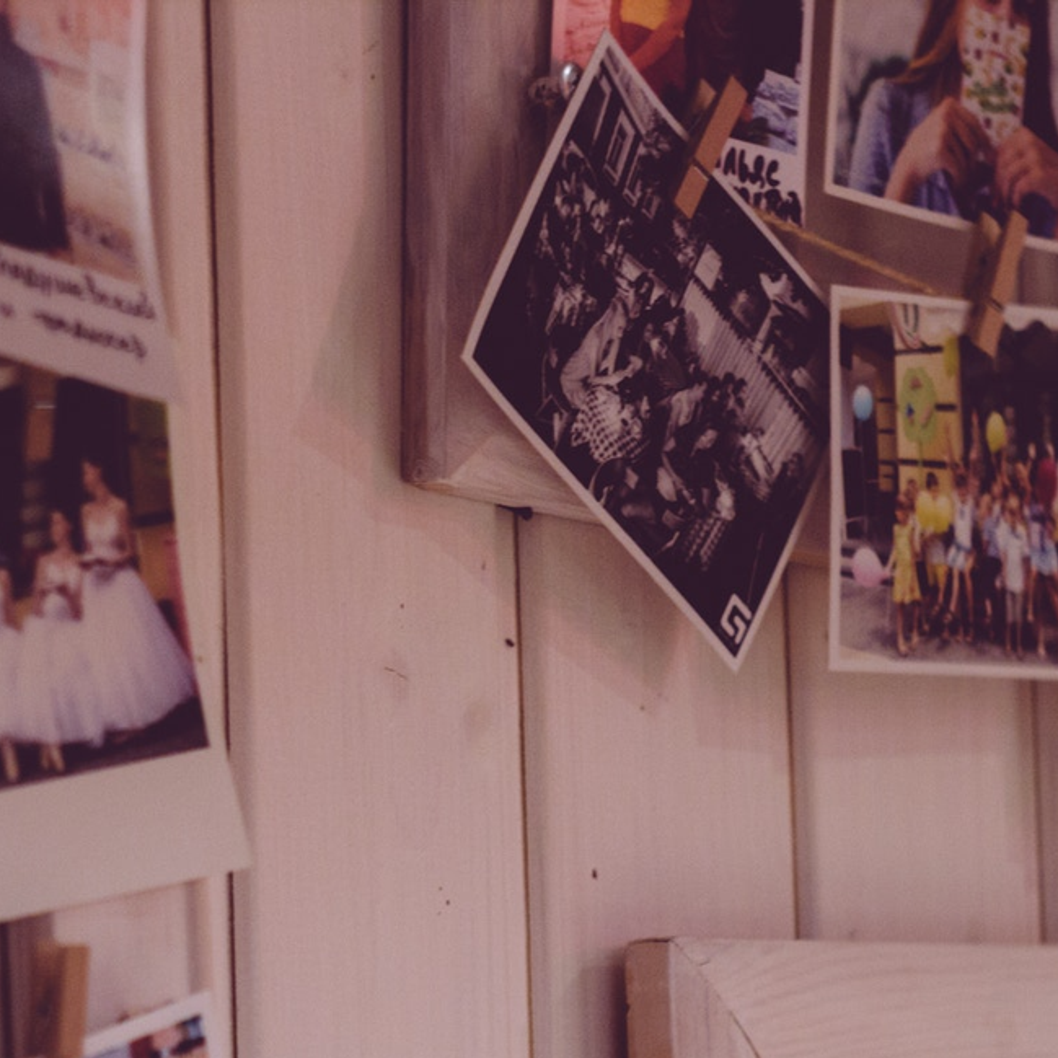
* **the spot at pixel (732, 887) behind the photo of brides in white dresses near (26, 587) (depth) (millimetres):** 116
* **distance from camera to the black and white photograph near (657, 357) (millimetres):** 659
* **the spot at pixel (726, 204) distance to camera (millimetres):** 671
